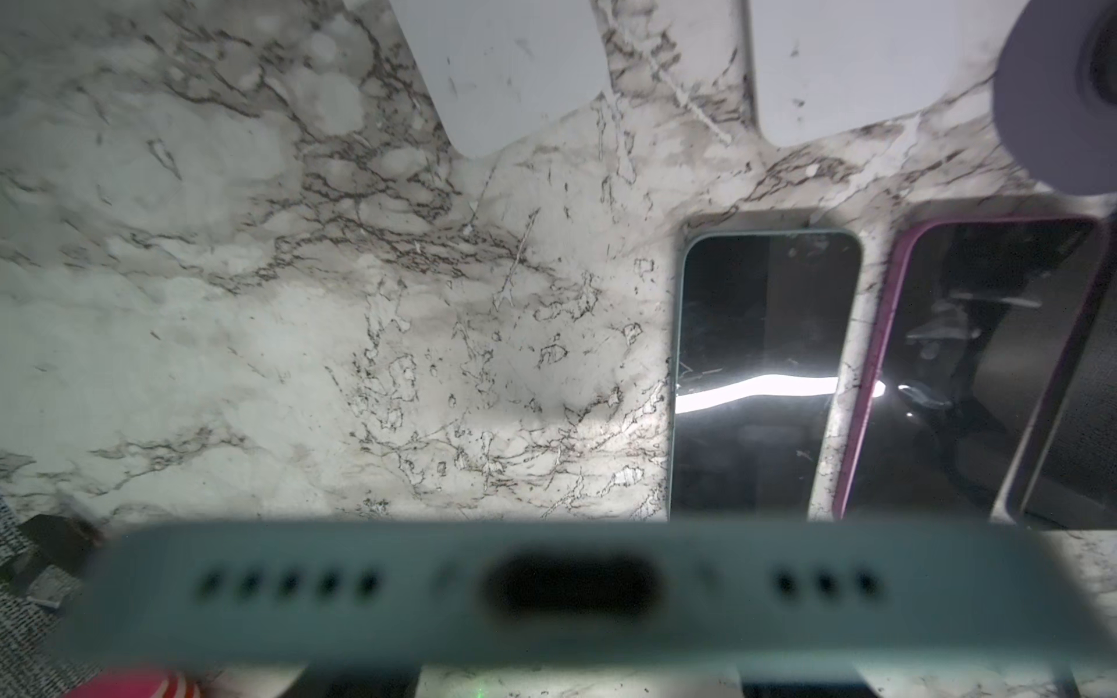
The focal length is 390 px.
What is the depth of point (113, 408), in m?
0.214
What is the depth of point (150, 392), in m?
0.209
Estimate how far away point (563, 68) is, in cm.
14.3
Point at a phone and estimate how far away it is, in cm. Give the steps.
Pixel: (765, 287)
Edge pixels: (674, 365), (837, 380)
Size in the image = √((837 − 674)² + (380 − 365)²) = 164 px
Physical size ≈ 7.3 cm
Distance from the camera = focal length × physical size ÷ size in the image = 390 × 7.3 ÷ 164 = 17.4 cm
